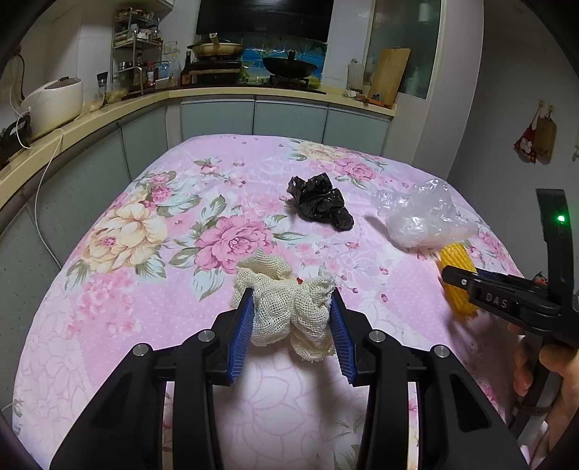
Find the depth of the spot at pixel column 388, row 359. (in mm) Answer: 62
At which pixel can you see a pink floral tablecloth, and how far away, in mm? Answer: column 145, row 224, 205 millimetres
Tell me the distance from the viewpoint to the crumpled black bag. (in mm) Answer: 232
